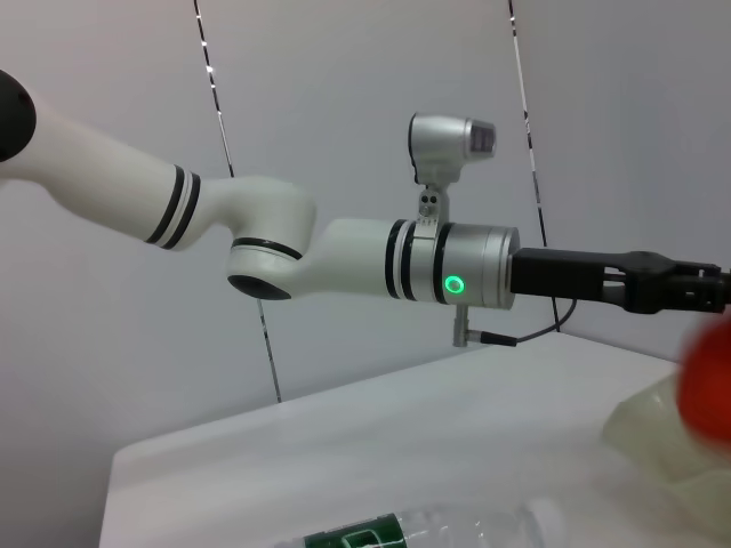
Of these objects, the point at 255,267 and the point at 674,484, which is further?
the point at 255,267

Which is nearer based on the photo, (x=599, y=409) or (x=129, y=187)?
(x=129, y=187)

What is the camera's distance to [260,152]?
2.761 ft

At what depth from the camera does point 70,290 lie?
800 mm

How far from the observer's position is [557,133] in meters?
0.875

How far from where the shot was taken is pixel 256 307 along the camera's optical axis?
863 mm

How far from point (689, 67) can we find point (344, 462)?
49.2 cm

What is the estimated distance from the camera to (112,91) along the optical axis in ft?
2.590

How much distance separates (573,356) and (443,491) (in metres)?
0.364

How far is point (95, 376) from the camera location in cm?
81.5

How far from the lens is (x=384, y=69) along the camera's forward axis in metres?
0.871

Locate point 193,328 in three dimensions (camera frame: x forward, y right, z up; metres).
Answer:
(0.844, -0.219, -0.064)

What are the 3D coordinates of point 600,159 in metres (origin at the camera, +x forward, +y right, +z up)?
(0.808, 0.263, 0.135)

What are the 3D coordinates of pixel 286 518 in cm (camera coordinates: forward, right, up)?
(55.4, -6.9, -19.4)

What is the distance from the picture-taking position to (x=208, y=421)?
861 mm

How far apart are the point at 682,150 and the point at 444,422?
359 mm

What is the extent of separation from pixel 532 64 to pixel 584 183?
173mm

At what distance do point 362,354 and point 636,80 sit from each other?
1.506 feet

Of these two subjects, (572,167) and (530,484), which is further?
(572,167)

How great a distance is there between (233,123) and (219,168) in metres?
0.056

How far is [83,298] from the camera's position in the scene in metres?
0.805

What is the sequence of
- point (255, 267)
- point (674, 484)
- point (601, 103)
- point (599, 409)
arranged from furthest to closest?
point (601, 103) → point (599, 409) → point (255, 267) → point (674, 484)

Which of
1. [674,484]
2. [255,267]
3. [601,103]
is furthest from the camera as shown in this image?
[601,103]
